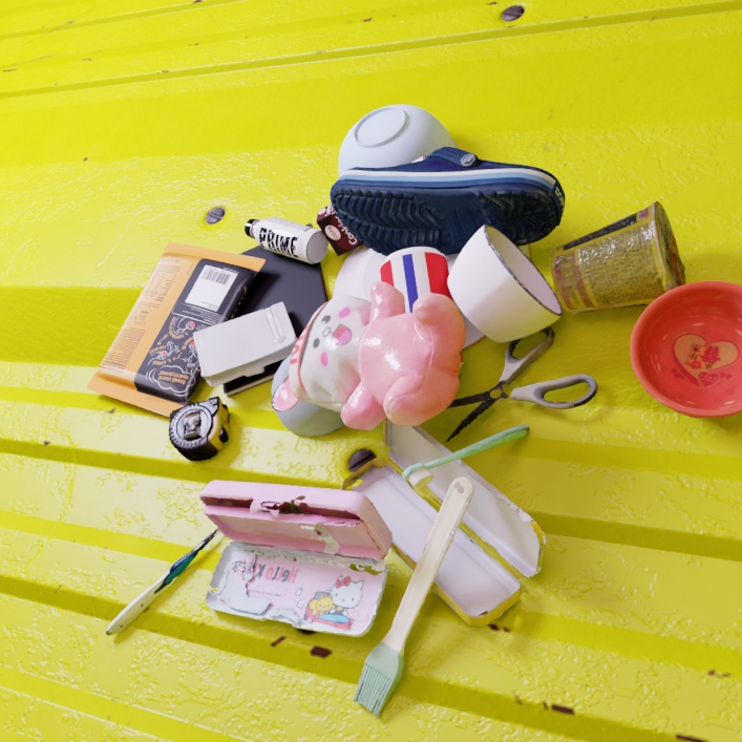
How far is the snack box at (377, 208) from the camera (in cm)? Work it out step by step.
Edge pixels: (317, 215), (422, 214)
Physical size across the line of sight: about 12.1 cm
Apparent size = sqrt((422 - 317)^2 + (215 - 214)^2) = 105 px
Focal length: about 960 px
Depth = focal length * physical size / apparent size = 960 * 12.1 / 105 = 110.6 cm
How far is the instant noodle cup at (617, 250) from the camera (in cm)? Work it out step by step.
Edge pixels: (556, 294), (675, 239)
Physical size across the line of sight: about 12.6 cm
Apparent size = sqrt((675 - 556)^2 + (294 - 239)^2) = 131 px
Depth = focal length * physical size / apparent size = 960 * 12.6 / 131 = 92.3 cm
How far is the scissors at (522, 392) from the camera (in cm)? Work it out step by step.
Edge pixels: (449, 434), (595, 395)
Physical size across the line of sight: about 14.6 cm
Apparent size = sqrt((595 - 449)^2 + (434 - 395)^2) = 151 px
Depth = focal length * physical size / apparent size = 960 * 14.6 / 151 = 92.8 cm
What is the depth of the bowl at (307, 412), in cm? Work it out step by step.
Edge pixels: (281, 362), (341, 428)
Physical size across the line of sight: about 9.5 cm
Apparent size = sqrt((341 - 281)^2 + (428 - 362)^2) = 89 px
Depth = focal length * physical size / apparent size = 960 * 9.5 / 89 = 102.5 cm
